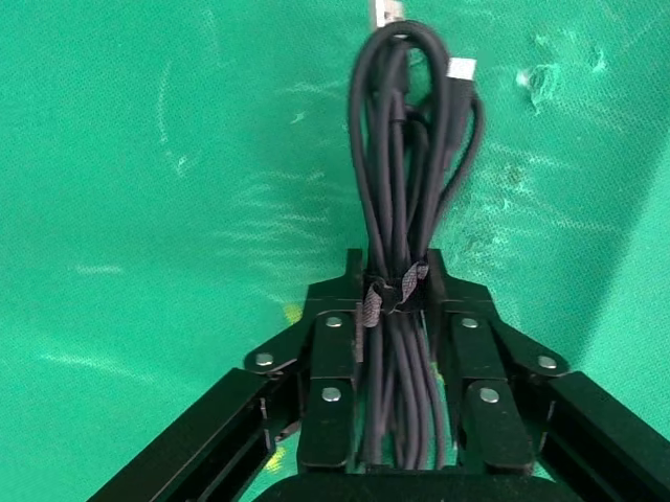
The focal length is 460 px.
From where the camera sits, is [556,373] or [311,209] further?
[311,209]

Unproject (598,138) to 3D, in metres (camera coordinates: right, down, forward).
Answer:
(0.095, -0.041, 0.158)

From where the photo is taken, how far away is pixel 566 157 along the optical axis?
0.160 m

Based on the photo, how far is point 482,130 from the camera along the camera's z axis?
0.510ft

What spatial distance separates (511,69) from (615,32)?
0.123ft

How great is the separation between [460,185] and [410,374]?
67 mm

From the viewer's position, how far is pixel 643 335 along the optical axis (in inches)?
6.57

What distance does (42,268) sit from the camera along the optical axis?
193 mm

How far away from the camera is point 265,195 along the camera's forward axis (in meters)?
0.177

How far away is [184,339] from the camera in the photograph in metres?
0.190

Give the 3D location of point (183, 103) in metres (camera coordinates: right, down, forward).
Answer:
(-0.056, -0.055, 0.175)

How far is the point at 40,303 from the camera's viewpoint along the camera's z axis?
0.642ft

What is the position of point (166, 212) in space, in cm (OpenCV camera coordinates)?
(-6.5, -1.5, 18.3)

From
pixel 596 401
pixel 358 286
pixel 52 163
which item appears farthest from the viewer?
pixel 52 163

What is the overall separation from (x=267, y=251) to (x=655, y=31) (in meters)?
0.161

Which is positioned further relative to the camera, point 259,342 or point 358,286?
point 259,342

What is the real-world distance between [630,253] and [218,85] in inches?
6.57

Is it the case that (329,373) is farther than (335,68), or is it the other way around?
(335,68)

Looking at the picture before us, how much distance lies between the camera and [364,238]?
0.570 ft

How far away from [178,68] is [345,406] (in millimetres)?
142

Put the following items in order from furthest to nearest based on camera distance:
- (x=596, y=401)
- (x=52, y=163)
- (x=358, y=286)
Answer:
1. (x=52, y=163)
2. (x=358, y=286)
3. (x=596, y=401)

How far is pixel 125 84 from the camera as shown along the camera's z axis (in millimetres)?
177

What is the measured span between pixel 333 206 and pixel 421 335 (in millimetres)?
59
